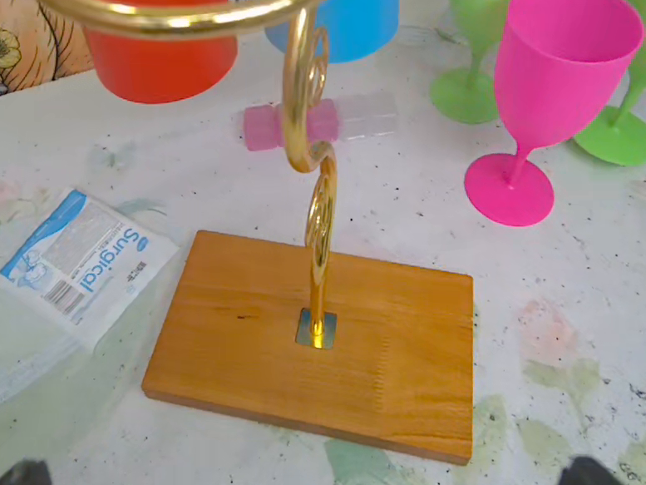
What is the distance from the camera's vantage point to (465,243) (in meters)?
0.460

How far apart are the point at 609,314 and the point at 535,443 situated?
11.5cm

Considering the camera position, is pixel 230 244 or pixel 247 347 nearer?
pixel 247 347

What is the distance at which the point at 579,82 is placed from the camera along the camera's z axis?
1.125ft

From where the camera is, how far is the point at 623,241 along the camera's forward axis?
1.518 ft

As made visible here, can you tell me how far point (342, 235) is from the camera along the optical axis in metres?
0.463

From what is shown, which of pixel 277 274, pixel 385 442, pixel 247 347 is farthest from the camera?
pixel 277 274

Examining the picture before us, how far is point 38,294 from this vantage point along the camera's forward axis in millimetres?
424

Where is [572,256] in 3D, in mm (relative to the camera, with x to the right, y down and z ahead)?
(197, 8, 454)

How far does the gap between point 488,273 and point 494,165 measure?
0.107 meters

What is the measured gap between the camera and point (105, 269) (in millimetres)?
436

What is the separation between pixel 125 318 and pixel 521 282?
30.1cm

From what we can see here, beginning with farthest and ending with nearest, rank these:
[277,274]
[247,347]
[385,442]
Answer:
[277,274] → [247,347] → [385,442]

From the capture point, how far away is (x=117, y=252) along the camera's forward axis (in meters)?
0.443

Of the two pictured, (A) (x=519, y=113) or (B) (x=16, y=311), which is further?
(B) (x=16, y=311)

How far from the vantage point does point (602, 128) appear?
1.722 feet

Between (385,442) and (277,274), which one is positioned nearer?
(385,442)

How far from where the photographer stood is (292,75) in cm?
19.7

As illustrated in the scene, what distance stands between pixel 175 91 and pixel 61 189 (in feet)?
0.817

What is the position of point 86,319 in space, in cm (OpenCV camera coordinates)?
(-17.3, 5.1, 41.4)

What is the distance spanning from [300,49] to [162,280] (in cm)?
28.2

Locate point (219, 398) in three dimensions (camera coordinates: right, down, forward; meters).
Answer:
(-0.067, 0.092, 0.370)

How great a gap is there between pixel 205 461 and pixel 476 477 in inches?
6.68
